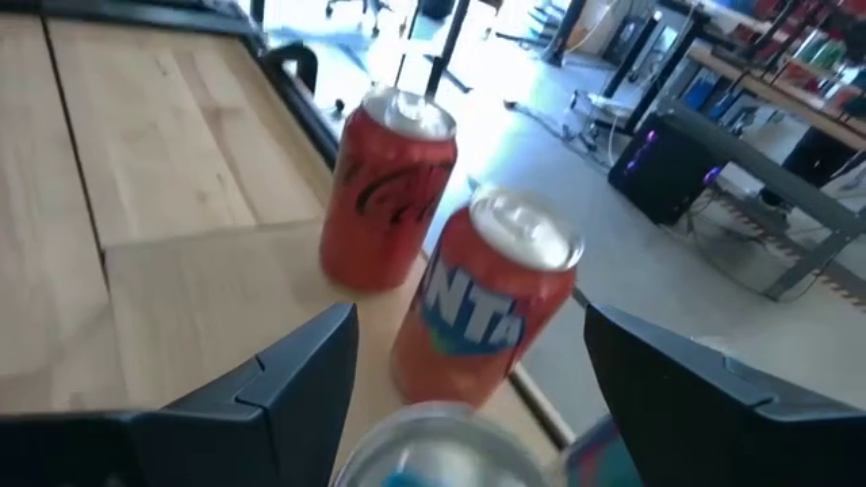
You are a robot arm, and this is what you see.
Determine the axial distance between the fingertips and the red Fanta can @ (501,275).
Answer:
6.5 centimeters
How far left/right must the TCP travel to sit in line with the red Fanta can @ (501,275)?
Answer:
right 1.3 centimeters
